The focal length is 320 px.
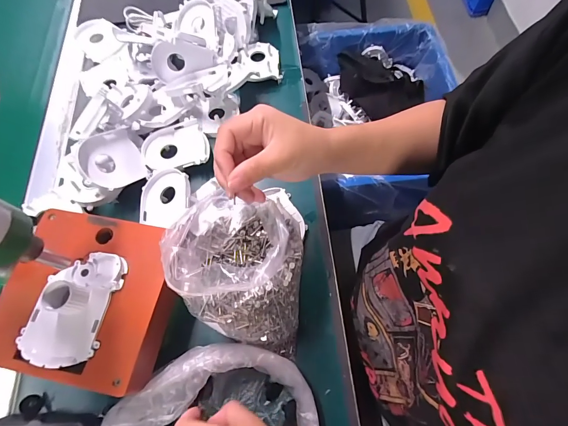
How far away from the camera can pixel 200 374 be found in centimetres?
29.9

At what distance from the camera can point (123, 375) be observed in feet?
0.937

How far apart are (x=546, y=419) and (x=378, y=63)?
781 millimetres

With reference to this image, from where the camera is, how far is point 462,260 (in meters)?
0.211

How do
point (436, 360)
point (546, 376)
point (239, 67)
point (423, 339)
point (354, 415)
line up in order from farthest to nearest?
1. point (239, 67)
2. point (354, 415)
3. point (423, 339)
4. point (436, 360)
5. point (546, 376)

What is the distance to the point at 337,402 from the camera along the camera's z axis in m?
0.323

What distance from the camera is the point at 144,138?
445 millimetres

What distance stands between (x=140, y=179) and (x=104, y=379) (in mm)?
229

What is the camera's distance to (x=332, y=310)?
36.2 centimetres

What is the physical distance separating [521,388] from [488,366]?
1.8 cm

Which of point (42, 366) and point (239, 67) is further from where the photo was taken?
point (239, 67)

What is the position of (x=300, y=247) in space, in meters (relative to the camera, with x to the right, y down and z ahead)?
(0.016, 0.032, 0.304)

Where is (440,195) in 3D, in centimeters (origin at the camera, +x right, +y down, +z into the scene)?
(12.8, -1.5, 25.8)

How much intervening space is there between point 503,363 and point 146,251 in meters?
0.305

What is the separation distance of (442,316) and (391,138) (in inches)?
7.41

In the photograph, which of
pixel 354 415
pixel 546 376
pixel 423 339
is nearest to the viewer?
pixel 546 376

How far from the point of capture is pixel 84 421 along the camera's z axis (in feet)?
1.066

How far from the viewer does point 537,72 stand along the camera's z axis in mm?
214

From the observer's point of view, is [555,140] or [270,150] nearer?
[555,140]

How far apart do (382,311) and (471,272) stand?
148 millimetres

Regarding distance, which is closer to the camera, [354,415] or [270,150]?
[270,150]

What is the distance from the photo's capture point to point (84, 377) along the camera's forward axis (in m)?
0.282

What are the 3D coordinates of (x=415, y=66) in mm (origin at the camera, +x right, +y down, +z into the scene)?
(323, -359, 779)
